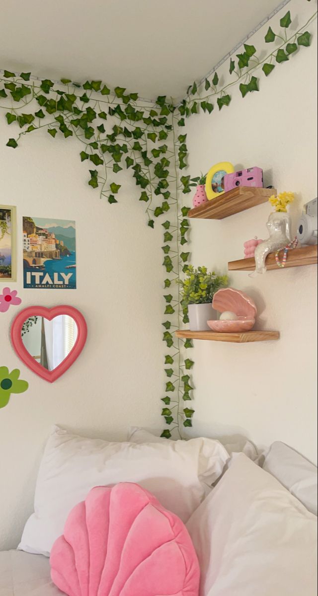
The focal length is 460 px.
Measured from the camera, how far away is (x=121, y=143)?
1873 mm

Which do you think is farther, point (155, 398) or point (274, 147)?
point (155, 398)

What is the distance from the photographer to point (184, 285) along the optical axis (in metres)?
1.62

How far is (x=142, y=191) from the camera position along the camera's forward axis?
1.90 m

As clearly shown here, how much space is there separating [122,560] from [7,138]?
57.0 inches

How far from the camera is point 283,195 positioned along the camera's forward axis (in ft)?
3.65

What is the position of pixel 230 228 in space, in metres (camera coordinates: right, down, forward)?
(0.22, -0.22, 1.43)

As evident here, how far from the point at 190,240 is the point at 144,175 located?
374 mm

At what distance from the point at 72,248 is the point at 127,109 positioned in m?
0.61

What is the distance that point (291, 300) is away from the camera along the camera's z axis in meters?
1.07

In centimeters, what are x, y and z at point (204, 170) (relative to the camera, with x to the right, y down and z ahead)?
(16, -44, 157)

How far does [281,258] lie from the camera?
1085 millimetres

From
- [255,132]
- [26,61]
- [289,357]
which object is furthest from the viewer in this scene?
[26,61]

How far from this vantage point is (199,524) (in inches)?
51.8

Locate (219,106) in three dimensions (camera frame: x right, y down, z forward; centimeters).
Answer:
(18, -57, 137)

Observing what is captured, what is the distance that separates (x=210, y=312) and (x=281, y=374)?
1.78 feet

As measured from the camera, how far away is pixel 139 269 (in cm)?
189

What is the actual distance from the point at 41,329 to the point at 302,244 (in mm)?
1046

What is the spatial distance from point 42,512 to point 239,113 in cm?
140

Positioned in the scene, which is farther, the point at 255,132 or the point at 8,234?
the point at 8,234

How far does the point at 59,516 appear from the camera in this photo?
1.48 m

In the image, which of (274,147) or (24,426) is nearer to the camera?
(274,147)

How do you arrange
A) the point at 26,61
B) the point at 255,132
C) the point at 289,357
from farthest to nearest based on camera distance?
the point at 26,61, the point at 255,132, the point at 289,357
